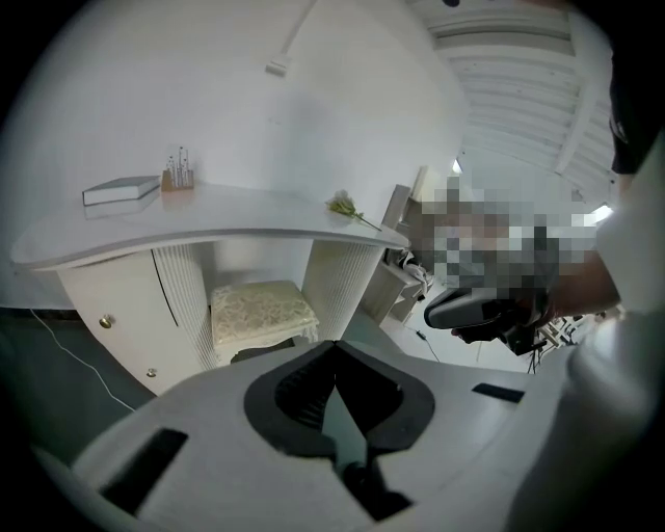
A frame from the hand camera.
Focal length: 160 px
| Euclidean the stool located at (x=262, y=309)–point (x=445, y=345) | 209.2 cm. |
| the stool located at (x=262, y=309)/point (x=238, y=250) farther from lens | Point (x=238, y=250). |
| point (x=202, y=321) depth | 39.3 cm. |
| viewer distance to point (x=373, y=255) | 54.9 cm. |
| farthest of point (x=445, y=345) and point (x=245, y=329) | Point (x=445, y=345). |
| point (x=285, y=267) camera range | 96.5 cm. |
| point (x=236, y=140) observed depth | 48.3 cm. |
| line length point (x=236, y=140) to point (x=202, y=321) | 69.6 cm. |
